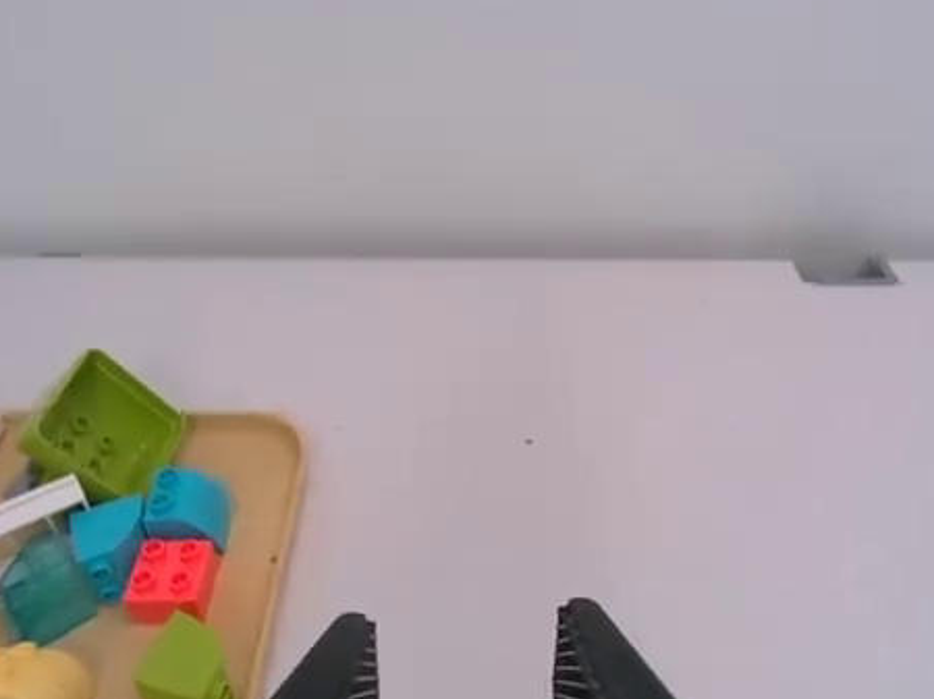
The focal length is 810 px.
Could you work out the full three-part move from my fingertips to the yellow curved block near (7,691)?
That's 17.1 cm left, 17.1 cm down and 14.3 cm forward.
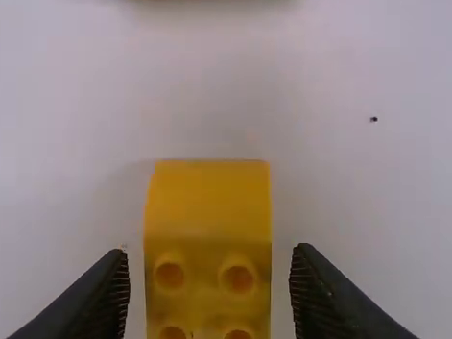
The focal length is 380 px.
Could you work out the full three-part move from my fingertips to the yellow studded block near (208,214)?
That's 0.0 cm left, 1.6 cm up and 0.1 cm forward.
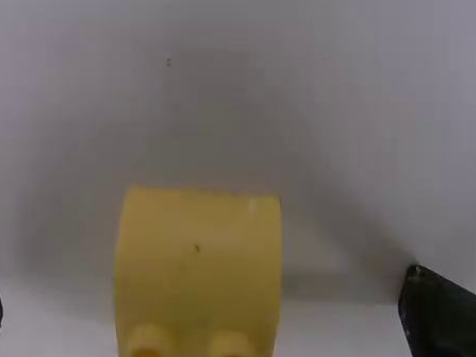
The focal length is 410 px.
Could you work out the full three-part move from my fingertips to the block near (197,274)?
That's 0.1 cm left, 1.7 cm up and 1.2 cm back.
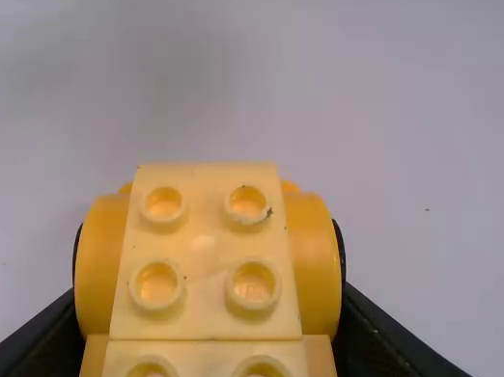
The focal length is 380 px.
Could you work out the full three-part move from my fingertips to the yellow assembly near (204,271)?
That's 0.1 cm left, 2.9 cm up and 2.0 cm back.
